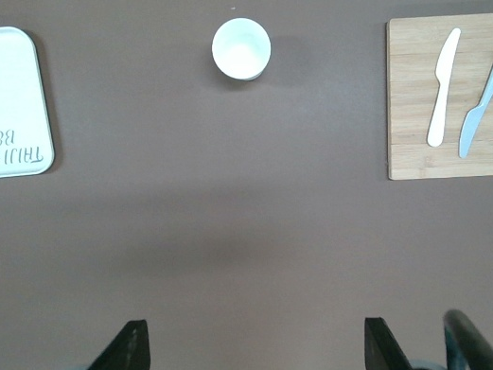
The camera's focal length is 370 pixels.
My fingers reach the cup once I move 0.037 metres to the left, 0.210 metres up and 0.345 metres forward.
